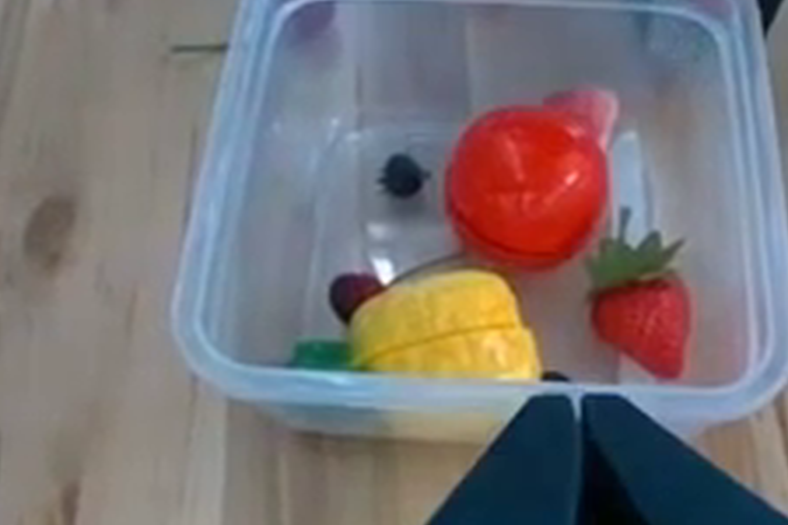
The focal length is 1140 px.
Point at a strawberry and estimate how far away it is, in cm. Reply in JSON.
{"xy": [642, 299], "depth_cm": 36.2}
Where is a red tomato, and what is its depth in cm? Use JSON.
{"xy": [523, 176], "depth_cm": 36.7}
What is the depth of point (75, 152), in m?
0.420
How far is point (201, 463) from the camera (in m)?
0.352
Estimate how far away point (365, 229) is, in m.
0.399
